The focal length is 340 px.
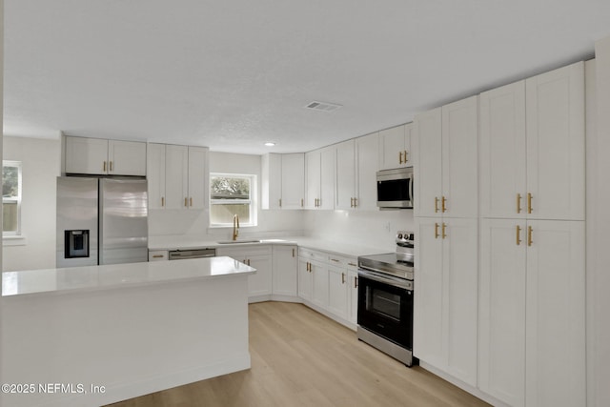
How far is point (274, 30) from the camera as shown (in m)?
1.76

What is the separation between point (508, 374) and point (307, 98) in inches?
98.1

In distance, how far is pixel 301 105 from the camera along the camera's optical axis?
298 cm

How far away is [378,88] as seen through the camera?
257 cm

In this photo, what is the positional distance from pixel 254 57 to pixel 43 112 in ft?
8.01

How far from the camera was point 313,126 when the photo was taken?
372 centimetres

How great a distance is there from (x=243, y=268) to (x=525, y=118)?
2.46m

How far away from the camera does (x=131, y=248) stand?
4258 mm

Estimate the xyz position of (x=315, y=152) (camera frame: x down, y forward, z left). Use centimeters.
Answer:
(-78, 518, -15)

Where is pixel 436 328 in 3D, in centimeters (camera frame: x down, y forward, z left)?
(104, 288, -110)

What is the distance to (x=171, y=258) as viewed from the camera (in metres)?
4.45

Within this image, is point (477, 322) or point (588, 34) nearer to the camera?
point (588, 34)

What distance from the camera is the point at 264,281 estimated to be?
501cm

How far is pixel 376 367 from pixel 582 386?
1506 millimetres

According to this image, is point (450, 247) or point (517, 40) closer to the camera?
point (517, 40)

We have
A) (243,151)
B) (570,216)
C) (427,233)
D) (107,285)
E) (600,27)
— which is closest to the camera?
(600,27)

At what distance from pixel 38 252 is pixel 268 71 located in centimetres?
420

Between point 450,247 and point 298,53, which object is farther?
point 450,247

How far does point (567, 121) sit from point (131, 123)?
3761 mm

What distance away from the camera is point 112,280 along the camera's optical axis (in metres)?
2.54

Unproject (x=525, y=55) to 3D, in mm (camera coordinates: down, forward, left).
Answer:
(-870, 2023, -1299)

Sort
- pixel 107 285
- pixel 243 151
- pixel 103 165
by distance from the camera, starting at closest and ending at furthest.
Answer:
1. pixel 107 285
2. pixel 103 165
3. pixel 243 151

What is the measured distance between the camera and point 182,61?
2.12 m
